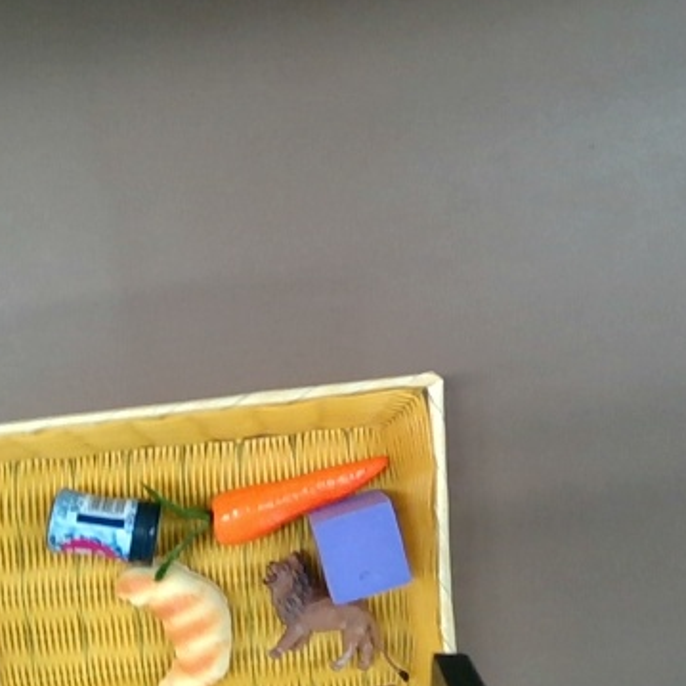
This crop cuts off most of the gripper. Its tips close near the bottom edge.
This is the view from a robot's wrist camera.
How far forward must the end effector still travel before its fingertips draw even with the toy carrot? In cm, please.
approximately 38.1 centimeters
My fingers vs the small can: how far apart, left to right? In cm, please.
left by 10.8 centimeters
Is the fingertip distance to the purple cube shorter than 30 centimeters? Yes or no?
no
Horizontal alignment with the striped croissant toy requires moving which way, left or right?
left
